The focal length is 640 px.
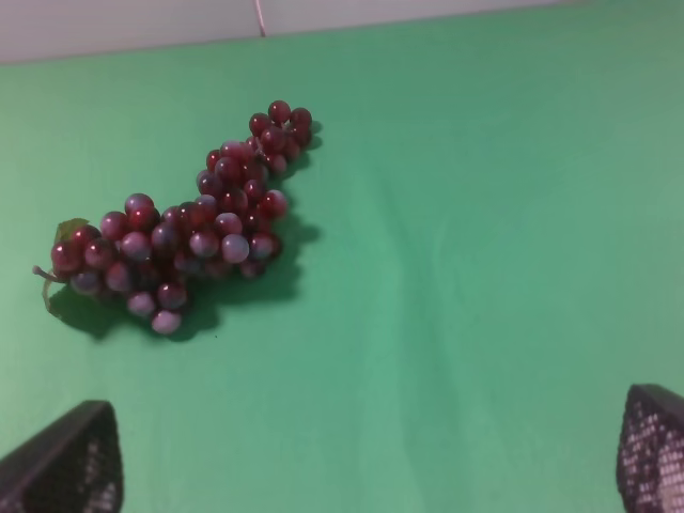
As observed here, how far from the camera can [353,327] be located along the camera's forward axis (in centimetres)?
41.4

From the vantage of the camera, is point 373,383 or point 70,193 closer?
point 373,383

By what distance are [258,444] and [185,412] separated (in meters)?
0.051

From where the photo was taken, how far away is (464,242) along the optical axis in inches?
17.83

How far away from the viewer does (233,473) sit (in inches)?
14.10

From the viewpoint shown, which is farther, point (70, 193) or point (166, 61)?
point (166, 61)

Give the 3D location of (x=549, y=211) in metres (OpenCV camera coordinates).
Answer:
(0.151, -0.036, 0.464)

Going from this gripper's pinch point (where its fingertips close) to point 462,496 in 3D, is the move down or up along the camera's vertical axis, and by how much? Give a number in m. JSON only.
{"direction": "down", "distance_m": 0.092}

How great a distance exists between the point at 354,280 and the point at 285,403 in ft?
0.328

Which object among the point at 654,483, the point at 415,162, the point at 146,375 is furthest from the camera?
the point at 415,162

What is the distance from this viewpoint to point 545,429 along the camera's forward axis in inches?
14.06

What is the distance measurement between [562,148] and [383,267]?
0.182m

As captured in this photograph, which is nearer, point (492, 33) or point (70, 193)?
point (70, 193)

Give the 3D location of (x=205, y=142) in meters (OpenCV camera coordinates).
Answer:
(-0.115, -0.101, 0.555)

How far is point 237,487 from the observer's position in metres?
0.353

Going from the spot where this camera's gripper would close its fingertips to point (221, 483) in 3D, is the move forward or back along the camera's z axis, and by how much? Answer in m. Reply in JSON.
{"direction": "forward", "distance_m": 0.236}

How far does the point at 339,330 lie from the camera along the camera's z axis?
1.358ft

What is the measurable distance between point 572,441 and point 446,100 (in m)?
0.319

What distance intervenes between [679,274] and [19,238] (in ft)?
1.544

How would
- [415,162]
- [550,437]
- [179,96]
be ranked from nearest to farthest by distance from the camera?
1. [550,437]
2. [415,162]
3. [179,96]

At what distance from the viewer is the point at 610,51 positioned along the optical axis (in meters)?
0.584

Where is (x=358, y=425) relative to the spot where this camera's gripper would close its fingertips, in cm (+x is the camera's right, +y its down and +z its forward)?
(0.6, 6.4, 25.0)

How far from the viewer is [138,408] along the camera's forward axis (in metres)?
0.392

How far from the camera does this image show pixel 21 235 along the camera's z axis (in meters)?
0.501

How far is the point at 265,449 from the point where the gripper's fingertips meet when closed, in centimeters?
26.2

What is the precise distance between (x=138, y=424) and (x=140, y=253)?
0.104 meters

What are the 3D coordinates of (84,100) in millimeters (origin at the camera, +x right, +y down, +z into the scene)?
(-240, -151, 613)
